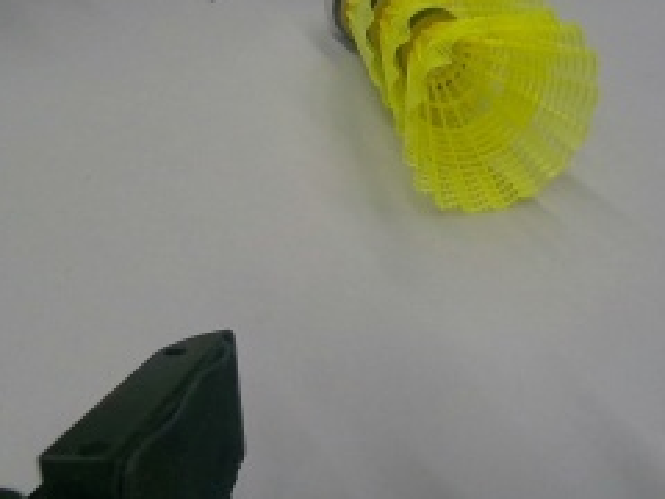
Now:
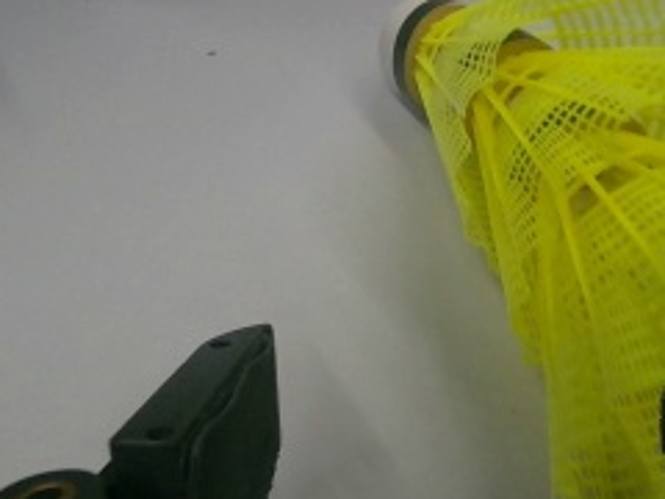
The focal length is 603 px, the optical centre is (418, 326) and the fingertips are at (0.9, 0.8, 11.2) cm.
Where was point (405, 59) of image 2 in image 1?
[343, 4]
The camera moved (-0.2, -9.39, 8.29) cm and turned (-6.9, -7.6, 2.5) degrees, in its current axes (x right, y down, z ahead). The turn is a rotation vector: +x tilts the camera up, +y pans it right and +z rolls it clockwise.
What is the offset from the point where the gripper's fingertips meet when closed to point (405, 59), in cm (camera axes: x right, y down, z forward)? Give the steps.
Match in image 1: (343, 4)
Lens distortion: small
Without the rotation = (343, 4) rotated by (6.9, 7.6, -2.5) degrees = (404, -90)
Shift in y = -90 - 59 = -149 px
Pixels from centre = -90 - 326 = -416 px
Depth = (focal length × move down - pixels from centre × move ahead) / shift = (603 × (-9.39) - (-416) × 8.29) / (-149) = (-5662.17 - (-3448.64)) / (-149) = -2213.53 / (-149) = 14.9 cm
Right of the camera = (x - centre x) × depth / focal length = (405 - 418) × 14.9 / 603 = -0.3 cm
Down from the camera = (y - centre y) × depth / focal length = (59 - 326) × 14.9 / 603 = -6.6 cm
Offset = (right, down, depth) - fingertips = (-0.3, -6.6, 14.9) - (0.9, 0.8, 11.2) = (-1.2, -7.4, 3.7) cm
Is that point where the fingertips would close? no
